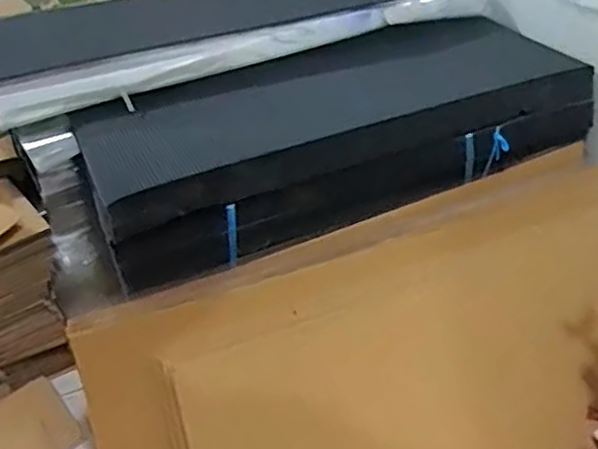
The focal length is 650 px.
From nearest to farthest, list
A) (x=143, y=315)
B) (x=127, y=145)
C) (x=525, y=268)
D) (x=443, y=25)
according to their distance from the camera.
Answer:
(x=143, y=315) → (x=127, y=145) → (x=525, y=268) → (x=443, y=25)

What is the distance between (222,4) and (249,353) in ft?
2.024

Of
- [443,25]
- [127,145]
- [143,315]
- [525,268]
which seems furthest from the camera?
[443,25]

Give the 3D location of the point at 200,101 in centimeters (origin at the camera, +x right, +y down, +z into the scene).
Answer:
(-10.2, -12.8, 66.9)

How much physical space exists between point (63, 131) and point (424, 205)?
0.393 metres

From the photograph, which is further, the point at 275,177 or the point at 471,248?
the point at 471,248

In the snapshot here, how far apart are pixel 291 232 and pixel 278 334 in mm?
97

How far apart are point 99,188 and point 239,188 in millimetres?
148

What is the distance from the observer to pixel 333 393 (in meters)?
0.650

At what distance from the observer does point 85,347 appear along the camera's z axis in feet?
1.846

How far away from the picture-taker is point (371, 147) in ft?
2.026

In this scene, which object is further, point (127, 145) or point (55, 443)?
point (55, 443)

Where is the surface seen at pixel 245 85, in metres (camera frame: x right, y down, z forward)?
(-0.058, -0.151, 0.694)

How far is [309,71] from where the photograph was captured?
725mm

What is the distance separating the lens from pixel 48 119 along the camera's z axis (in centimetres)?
67.6

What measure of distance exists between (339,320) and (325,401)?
0.268 ft

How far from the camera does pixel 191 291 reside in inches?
23.49

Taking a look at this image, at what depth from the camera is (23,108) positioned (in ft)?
2.143

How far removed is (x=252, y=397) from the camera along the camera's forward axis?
0.628 m

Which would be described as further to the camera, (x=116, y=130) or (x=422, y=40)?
(x=422, y=40)

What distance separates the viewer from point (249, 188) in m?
0.587

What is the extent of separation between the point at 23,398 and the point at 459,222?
52.5cm

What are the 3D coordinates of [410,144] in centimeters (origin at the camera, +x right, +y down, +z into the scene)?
(11.1, -8.0, 63.5)
